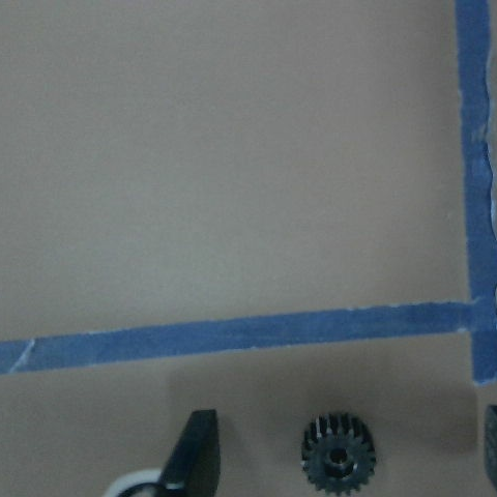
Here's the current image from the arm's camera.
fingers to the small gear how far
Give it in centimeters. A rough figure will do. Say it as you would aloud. two centimetres
